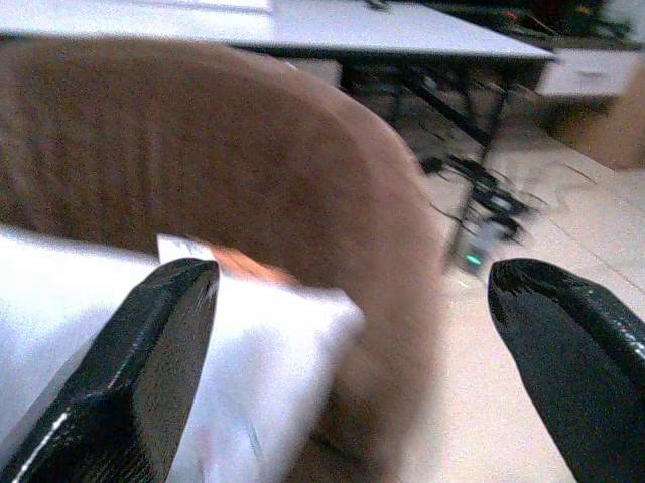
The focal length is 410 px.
Please identify which of the spot at <366, 375> and the spot at <164, 180> is nearest the camera. Reply in plain English.
Answer:
When the spot at <366, 375> and the spot at <164, 180> are compared by distance to the camera, the closer is the spot at <366, 375>.
Find which of the spot at <437, 365> and the spot at <280, 180> lies farther from the camera. Reply in plain English.
Answer:
Out of the spot at <437, 365> and the spot at <280, 180>, the one further from the camera is the spot at <280, 180>.
What distance separates the spot at <151, 328> from the camera? Reply in plain English.
Answer:
Relative to the camera, the spot at <151, 328> sits at a depth of 68 millimetres.
Estimate the distance from the camera to the spot at <381, 231>. Reply in plain English.
Answer:
The range from the camera to the spot at <381, 231> is 448 millimetres.
What's the z-distance of the spot at <109, 100> from the camera? Reply in plain English.
Answer:
In camera coordinates, the spot at <109, 100> has a depth of 597 millimetres.
